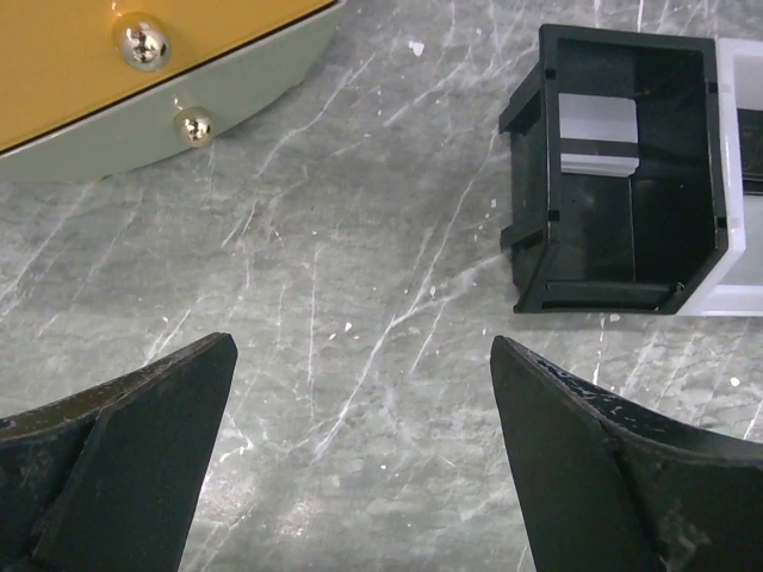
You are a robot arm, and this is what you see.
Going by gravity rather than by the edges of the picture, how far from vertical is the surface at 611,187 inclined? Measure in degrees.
89
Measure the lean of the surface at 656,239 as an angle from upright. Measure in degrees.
3
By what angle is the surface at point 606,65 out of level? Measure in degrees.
87
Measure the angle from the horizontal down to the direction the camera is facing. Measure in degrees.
81
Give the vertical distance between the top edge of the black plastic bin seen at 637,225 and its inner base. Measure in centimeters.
7.7
